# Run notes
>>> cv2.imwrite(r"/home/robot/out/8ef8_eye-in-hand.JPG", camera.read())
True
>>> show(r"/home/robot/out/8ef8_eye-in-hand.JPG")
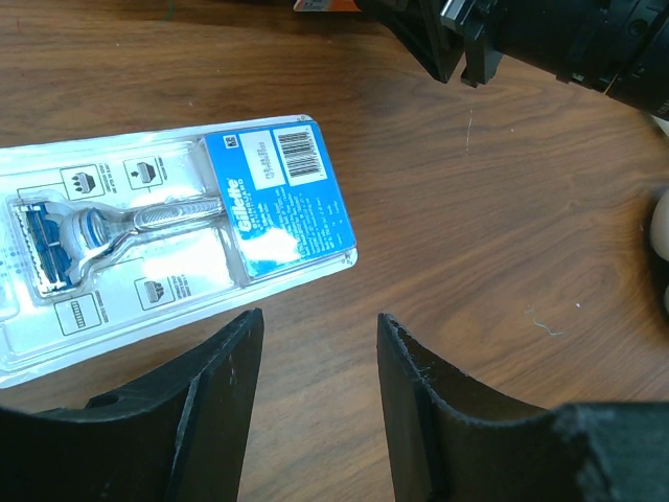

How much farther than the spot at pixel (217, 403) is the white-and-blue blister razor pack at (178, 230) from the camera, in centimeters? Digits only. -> 12.3
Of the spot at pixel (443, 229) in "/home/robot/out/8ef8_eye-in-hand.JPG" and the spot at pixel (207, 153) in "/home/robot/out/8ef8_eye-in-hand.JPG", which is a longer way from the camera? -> spot at pixel (443, 229) in "/home/robot/out/8ef8_eye-in-hand.JPG"
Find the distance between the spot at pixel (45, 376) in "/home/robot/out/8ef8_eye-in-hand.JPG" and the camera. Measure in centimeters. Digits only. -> 18.2
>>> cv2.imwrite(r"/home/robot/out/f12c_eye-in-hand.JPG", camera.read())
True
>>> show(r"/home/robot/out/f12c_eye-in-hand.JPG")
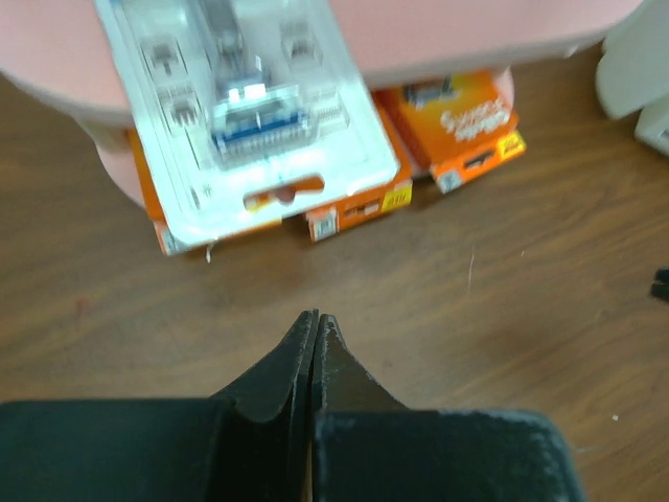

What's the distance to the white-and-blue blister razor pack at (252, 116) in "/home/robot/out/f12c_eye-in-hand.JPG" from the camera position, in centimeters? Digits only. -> 17.5
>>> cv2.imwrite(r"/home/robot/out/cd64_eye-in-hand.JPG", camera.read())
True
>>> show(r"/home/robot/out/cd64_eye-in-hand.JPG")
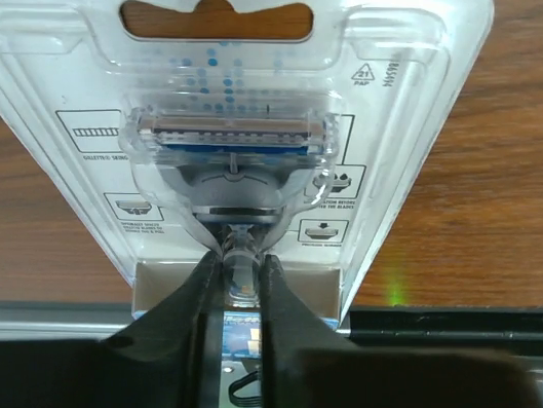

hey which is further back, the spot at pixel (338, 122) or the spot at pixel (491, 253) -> spot at pixel (491, 253)
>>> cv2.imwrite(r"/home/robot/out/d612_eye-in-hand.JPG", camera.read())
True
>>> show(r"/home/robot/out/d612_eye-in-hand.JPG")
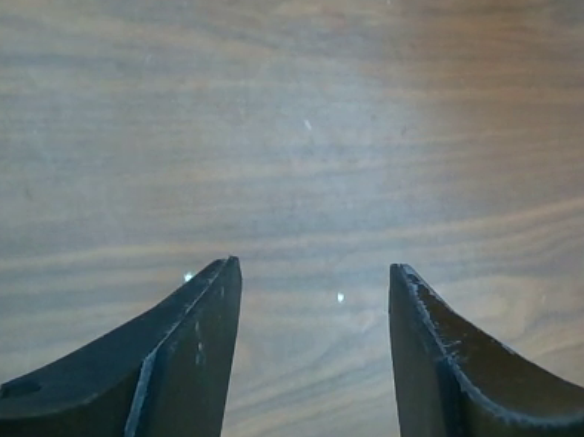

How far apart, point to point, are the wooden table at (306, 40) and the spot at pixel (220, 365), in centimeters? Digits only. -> 24.7
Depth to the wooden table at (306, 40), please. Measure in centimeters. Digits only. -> 33.1
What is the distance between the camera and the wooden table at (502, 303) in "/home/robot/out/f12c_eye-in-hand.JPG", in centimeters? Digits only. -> 39.1
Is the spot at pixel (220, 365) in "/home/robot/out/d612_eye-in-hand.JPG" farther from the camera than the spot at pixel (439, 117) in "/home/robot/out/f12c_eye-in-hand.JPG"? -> no
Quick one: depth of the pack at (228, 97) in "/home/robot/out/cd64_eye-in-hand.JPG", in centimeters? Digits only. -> 8.8
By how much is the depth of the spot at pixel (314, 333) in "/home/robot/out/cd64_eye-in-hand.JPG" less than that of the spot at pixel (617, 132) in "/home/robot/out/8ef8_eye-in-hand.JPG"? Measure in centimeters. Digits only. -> 39.3
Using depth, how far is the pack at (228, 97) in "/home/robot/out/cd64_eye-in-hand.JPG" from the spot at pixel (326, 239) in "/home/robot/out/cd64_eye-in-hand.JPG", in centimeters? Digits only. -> 6.9
